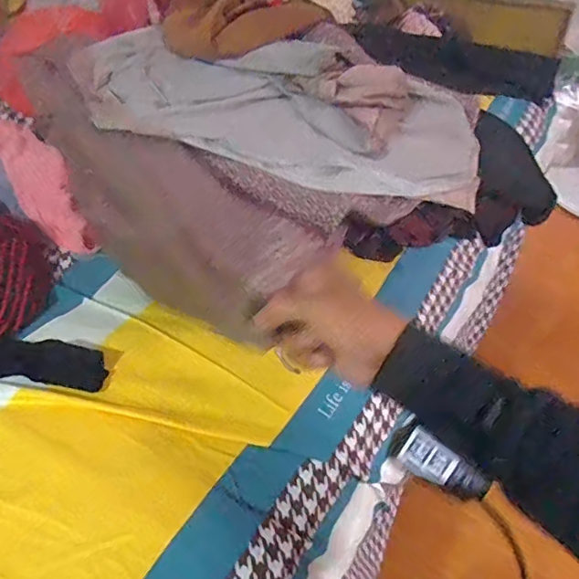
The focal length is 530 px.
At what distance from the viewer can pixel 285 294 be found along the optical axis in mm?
426

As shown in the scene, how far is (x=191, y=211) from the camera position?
1.860 feet

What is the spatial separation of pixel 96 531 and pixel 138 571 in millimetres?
54

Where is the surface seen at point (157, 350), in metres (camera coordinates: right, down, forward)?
(-0.154, 0.071, 0.618)

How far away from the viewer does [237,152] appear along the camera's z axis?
0.742m

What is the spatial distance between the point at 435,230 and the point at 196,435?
0.438m

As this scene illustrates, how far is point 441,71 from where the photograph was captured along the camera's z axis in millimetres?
937

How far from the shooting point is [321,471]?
0.570 metres

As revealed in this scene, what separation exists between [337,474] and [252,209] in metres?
0.299

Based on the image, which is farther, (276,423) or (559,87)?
(559,87)

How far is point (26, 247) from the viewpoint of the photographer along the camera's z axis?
0.714 meters

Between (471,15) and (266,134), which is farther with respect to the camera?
(471,15)

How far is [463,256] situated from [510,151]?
251mm

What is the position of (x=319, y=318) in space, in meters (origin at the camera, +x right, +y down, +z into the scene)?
(0.023, 0.023, 0.419)

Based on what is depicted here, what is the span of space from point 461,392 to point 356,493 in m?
0.247

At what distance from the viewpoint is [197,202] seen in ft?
1.912

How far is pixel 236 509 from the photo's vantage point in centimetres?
52.5

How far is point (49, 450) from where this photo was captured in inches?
20.70

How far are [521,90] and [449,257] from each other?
1.296 feet

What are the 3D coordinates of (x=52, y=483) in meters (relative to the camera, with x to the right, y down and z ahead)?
(-0.226, 0.185, 0.505)

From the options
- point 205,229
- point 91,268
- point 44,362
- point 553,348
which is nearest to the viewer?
point 205,229

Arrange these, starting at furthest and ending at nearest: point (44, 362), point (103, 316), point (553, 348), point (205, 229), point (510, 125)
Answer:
point (553, 348), point (510, 125), point (103, 316), point (44, 362), point (205, 229)

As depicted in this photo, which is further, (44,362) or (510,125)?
(510,125)
